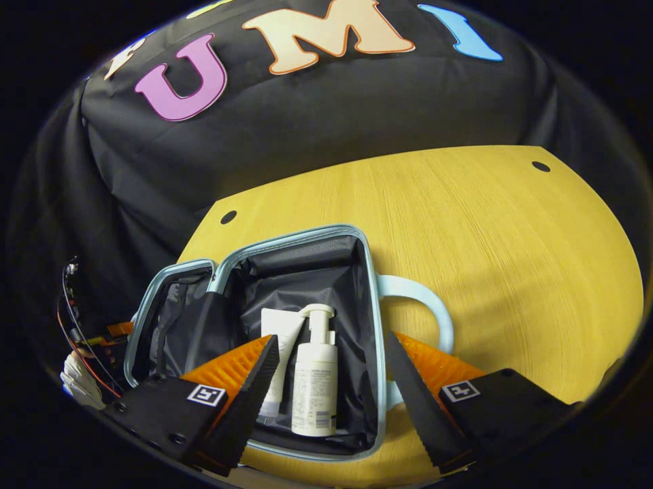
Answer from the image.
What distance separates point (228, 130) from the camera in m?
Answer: about 0.478 m
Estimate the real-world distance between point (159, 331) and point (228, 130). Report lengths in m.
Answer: about 0.581 m
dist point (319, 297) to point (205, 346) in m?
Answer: about 0.173 m
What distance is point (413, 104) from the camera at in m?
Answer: about 0.401 m
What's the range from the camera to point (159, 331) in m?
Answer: about 0.295 m
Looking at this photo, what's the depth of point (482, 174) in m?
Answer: about 0.367 m
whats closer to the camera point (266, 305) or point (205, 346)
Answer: point (205, 346)
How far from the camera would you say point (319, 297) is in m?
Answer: about 0.282 m
